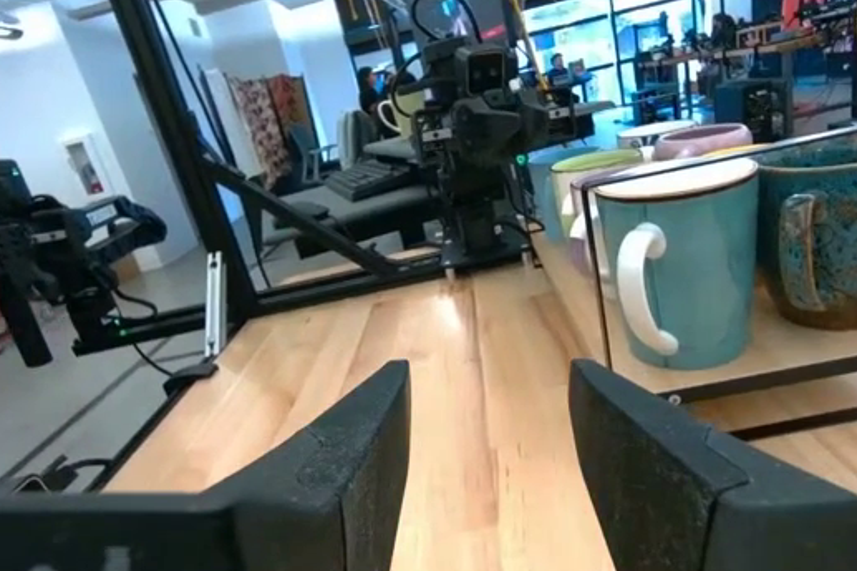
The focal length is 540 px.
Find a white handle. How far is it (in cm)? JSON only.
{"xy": [642, 248], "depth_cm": 30.3}
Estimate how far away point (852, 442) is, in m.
0.317
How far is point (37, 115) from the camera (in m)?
4.681
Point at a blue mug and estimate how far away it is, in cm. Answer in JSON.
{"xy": [678, 216], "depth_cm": 29.9}
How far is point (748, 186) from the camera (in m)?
0.301
